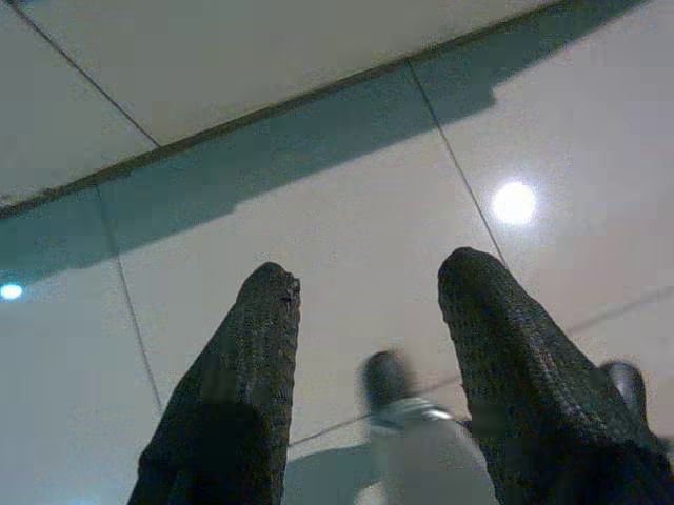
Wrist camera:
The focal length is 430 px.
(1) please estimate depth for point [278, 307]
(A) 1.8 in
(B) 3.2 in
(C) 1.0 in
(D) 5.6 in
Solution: (B) 3.2 in
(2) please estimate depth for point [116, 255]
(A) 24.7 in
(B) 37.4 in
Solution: (A) 24.7 in
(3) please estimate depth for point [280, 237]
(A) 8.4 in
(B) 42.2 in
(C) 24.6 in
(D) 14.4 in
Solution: (C) 24.6 in
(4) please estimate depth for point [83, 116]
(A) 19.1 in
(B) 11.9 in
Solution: (A) 19.1 in
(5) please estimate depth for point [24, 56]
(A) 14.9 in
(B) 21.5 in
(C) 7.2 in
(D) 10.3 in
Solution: (A) 14.9 in
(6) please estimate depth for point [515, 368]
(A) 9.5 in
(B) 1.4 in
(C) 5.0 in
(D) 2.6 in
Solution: (D) 2.6 in
